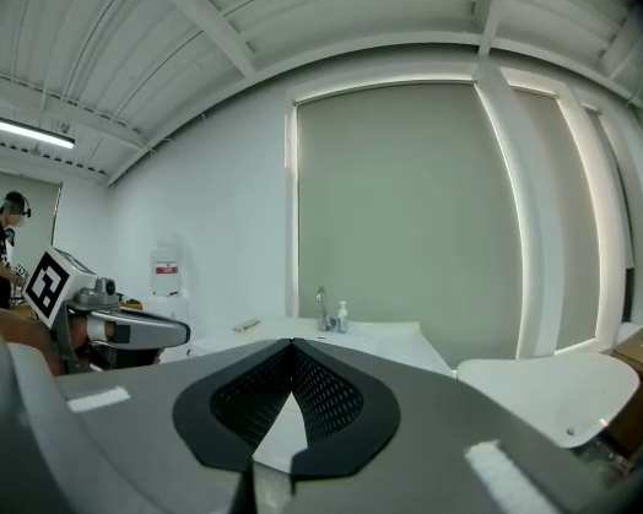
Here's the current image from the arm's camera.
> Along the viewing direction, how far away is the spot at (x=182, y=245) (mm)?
1387 mm.
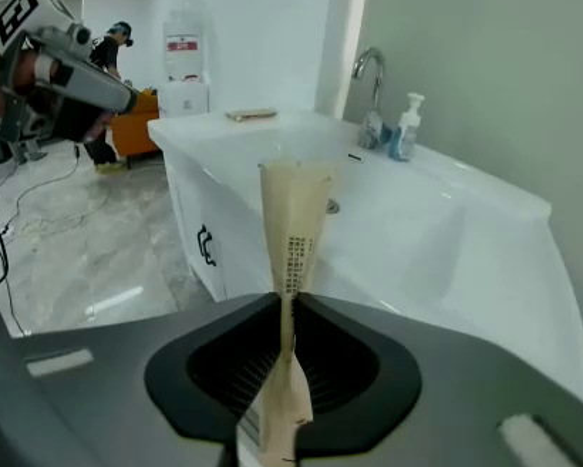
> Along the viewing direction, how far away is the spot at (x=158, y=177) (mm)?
1744 mm.
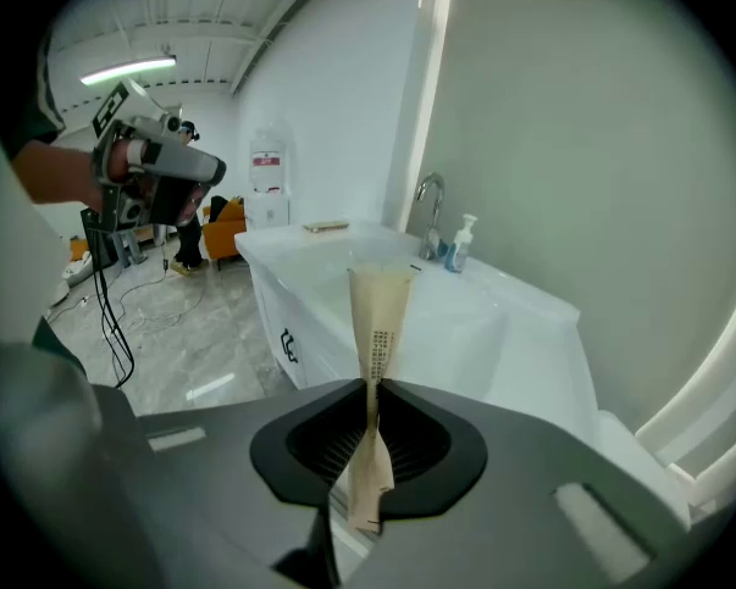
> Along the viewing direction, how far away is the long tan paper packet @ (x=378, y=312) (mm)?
112 mm.
